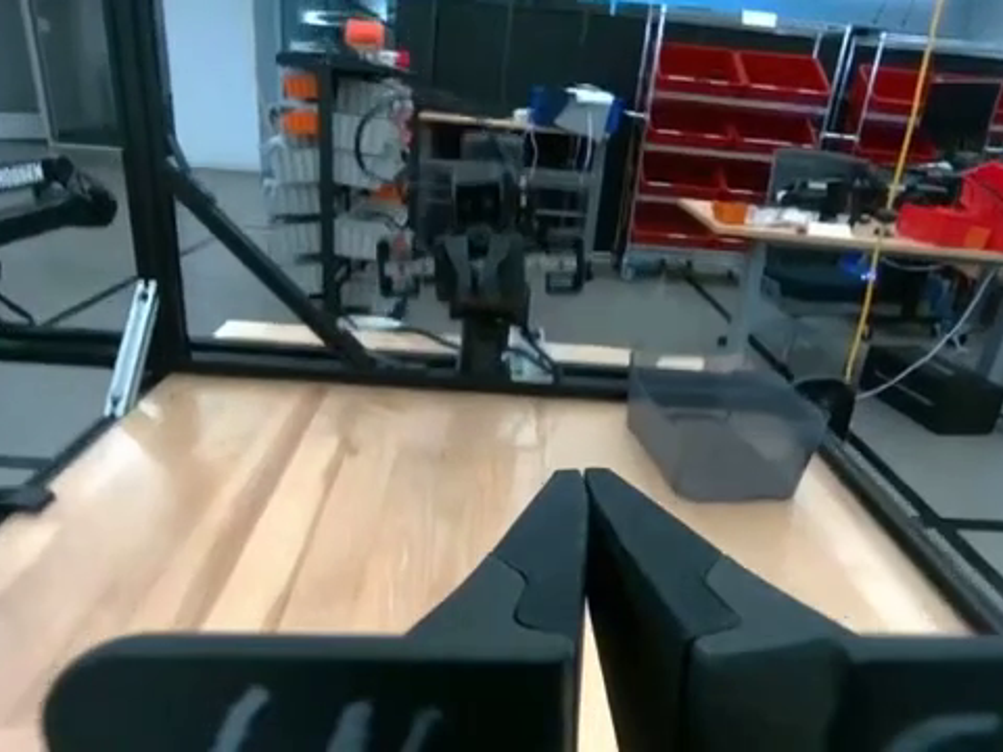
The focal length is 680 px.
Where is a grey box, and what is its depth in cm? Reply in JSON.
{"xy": [726, 443], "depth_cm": 58.4}
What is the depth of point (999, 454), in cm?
255.3
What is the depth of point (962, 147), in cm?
350.2
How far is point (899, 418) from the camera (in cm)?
276.9
